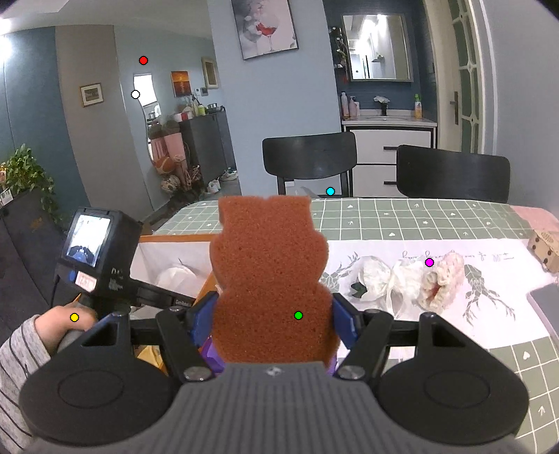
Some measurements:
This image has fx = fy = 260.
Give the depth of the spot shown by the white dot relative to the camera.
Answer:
Close to 7.3 ft.
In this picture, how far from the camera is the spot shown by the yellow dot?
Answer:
That's 0.5 ft.
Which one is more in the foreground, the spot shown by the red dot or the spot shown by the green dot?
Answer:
Closer: the spot shown by the green dot
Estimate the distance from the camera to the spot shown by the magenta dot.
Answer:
I'd estimate 1.4 ft.
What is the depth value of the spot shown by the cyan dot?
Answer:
Depth: 6.7 ft.
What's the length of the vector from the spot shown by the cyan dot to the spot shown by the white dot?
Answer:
It comes to 7.4 ft.
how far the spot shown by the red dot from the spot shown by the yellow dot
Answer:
It's about 10.4 ft.
